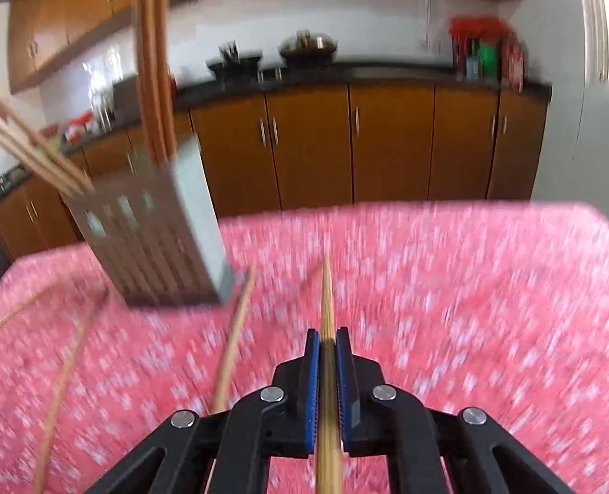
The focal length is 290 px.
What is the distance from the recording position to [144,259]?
23.8 centimetres

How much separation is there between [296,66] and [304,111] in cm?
34.3

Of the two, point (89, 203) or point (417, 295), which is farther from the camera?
point (417, 295)

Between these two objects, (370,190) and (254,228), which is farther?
(370,190)

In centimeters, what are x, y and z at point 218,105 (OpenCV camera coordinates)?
(-41.8, -67.6, 122.5)

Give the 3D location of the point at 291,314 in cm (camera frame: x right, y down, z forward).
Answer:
(-1.2, 5.9, 25.2)

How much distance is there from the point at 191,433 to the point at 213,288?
0.205m

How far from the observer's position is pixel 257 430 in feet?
0.202

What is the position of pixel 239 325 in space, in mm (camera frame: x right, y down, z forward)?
(-58, 68, 243)

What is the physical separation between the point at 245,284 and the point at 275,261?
0.044 metres

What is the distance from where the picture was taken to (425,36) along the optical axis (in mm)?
1406

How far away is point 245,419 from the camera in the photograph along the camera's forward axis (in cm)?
6.5

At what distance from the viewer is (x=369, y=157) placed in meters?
1.375

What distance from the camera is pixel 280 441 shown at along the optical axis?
62 mm

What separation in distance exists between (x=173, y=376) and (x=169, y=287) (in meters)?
0.088

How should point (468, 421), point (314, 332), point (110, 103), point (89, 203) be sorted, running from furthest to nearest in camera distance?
point (110, 103) > point (89, 203) > point (314, 332) > point (468, 421)

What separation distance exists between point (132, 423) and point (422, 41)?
84.32 inches

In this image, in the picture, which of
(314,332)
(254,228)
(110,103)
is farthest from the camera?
(110,103)

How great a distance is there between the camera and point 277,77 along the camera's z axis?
50.76 inches

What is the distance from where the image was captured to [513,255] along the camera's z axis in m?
0.280

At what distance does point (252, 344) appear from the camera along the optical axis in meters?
0.228

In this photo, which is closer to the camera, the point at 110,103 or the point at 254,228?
the point at 254,228

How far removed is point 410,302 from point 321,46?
1455 mm
